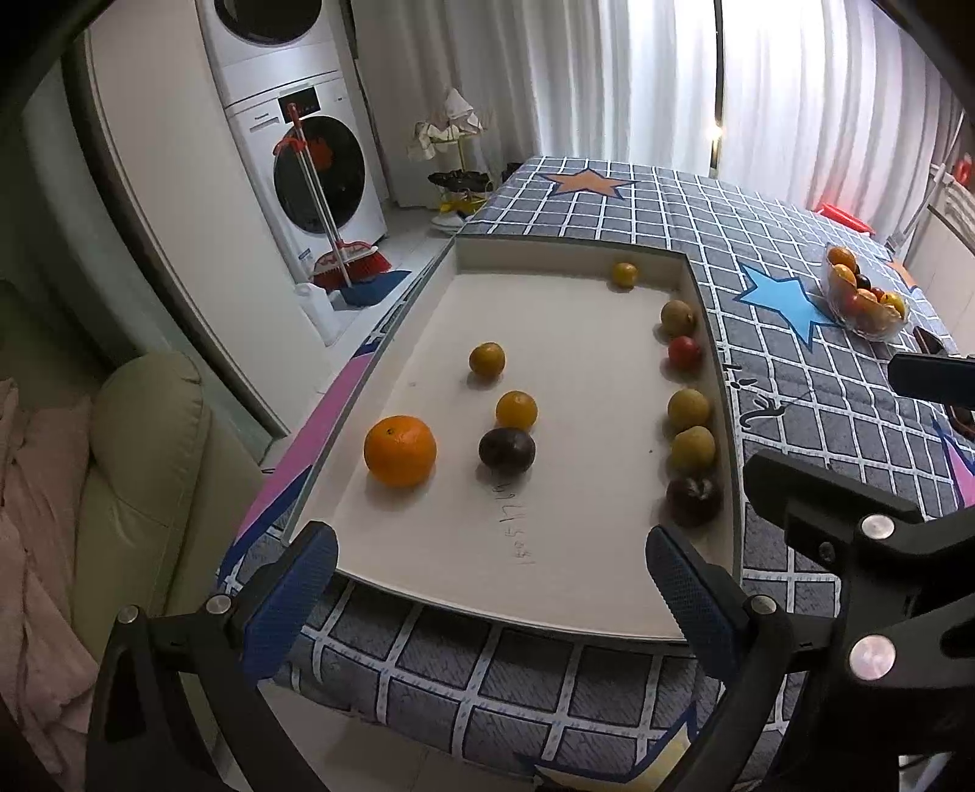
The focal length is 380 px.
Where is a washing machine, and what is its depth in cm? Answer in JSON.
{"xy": [336, 136], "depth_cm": 106.5}
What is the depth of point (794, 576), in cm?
14.1
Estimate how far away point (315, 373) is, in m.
1.035
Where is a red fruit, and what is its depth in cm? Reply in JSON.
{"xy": [682, 350], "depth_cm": 22.0}
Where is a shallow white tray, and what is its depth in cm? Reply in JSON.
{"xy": [546, 548], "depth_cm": 17.3}
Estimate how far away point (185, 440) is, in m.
0.395
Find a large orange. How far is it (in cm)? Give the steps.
Location: (401, 446)
Endpoints: (364, 451), (436, 451)
Size in the image = 436 − 364 = 72 px
Real size ≈ 3.7 cm
Depth = focal length × real size / size in the image = 380 × 3.7 / 72 = 19.5 cm
